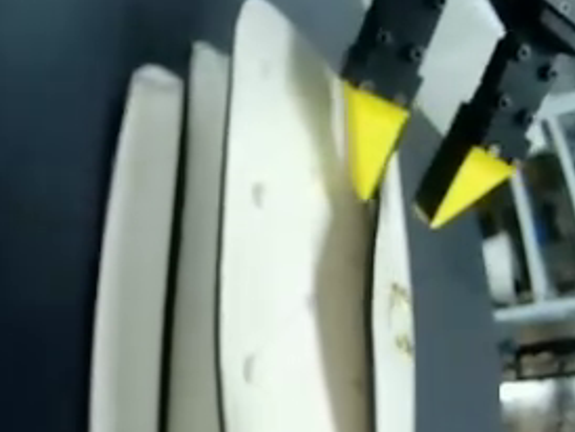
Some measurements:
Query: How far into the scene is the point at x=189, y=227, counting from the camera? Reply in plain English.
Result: About 0.154m.
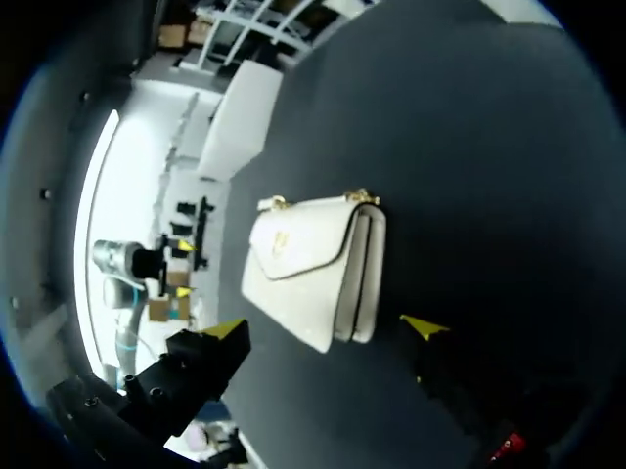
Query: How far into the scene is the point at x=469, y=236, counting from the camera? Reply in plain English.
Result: About 0.131m.
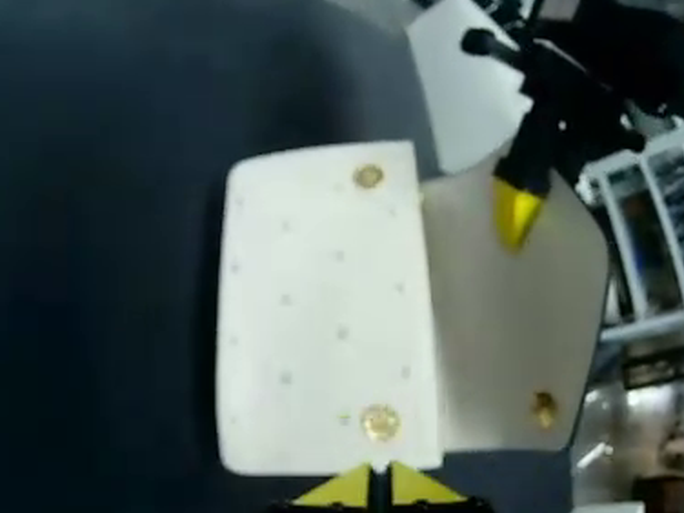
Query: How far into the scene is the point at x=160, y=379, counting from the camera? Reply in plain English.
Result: About 0.226m.
